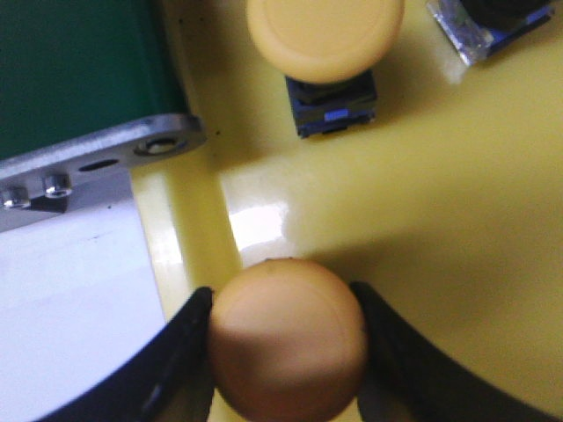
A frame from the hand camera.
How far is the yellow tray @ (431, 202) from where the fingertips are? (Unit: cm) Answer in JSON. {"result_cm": 8.7}
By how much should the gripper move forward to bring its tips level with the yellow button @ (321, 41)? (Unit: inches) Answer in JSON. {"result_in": 0.6}
